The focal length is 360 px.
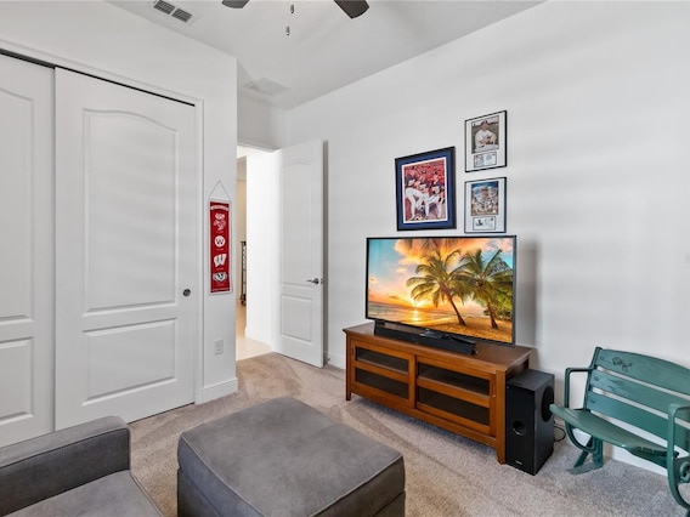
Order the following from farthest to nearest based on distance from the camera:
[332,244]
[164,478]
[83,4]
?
[332,244] → [83,4] → [164,478]

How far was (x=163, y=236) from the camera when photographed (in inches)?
104

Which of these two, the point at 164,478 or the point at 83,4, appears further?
the point at 83,4

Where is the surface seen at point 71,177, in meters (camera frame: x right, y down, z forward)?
(-1.72, -0.51, 2.22)

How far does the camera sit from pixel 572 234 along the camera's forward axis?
2.25m

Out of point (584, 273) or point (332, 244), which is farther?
point (332, 244)

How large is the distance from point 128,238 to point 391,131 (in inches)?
89.8

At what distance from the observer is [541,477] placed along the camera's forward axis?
75.4 inches

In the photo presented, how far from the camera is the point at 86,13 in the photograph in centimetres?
226

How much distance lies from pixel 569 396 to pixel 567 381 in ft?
0.56

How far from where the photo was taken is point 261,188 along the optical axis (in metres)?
4.44

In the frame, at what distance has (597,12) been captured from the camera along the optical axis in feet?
7.04

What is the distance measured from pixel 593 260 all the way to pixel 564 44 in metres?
1.37

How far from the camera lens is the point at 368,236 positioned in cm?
339

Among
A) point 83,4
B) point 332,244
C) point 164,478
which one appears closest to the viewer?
point 164,478

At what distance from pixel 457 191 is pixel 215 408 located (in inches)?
98.1

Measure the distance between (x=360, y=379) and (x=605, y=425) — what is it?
1544 mm

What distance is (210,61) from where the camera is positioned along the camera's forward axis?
2.84m

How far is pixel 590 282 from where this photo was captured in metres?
2.19

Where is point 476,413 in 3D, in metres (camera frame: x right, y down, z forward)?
(0.79, 0.93, 2.17)

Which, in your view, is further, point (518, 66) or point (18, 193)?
point (518, 66)

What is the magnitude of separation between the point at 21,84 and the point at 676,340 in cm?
394

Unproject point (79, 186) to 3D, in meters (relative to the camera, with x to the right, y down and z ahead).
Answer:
(-1.69, -0.46, 2.25)
